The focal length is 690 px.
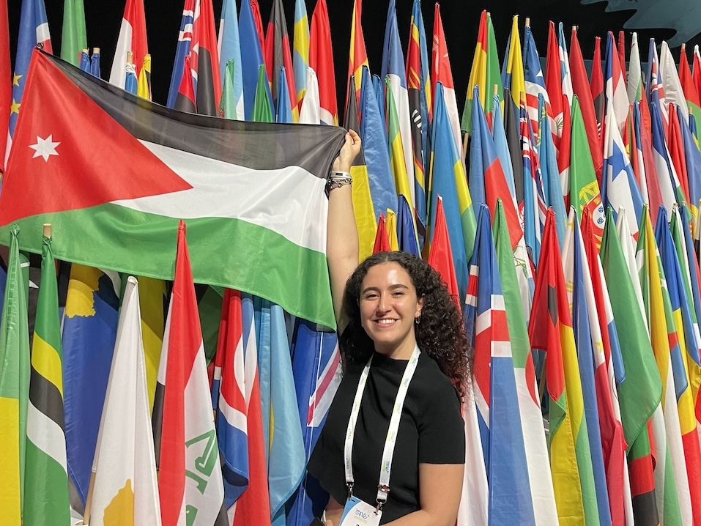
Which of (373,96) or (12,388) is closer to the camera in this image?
(12,388)

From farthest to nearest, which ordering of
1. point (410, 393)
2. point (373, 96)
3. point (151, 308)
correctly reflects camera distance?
1. point (373, 96)
2. point (151, 308)
3. point (410, 393)

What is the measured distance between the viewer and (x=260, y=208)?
204cm

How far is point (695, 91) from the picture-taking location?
3739mm

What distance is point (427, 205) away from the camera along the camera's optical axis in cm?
276

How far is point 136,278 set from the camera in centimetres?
194

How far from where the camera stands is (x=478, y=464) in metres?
2.08

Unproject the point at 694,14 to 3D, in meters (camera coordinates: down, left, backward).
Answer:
(-1.40, -1.94, -3.89)

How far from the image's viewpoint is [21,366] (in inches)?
70.8

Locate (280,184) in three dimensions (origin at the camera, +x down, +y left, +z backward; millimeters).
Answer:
(-235, 212, -2066)

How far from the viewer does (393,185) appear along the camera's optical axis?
248 cm

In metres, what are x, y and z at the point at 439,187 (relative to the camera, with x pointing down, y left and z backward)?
(-0.29, -0.34, -2.64)

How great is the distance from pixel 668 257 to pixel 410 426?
5.59 ft

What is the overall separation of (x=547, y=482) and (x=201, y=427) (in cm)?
107

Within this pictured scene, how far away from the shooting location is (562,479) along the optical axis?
222cm

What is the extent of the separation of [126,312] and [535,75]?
225 centimetres

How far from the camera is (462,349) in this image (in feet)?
6.38

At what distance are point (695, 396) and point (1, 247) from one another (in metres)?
2.57

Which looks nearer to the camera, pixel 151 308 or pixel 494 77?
pixel 151 308

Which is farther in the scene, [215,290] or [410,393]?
[215,290]

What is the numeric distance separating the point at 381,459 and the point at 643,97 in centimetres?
268

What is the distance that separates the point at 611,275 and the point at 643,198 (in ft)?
2.44

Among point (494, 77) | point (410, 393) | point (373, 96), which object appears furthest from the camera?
point (494, 77)
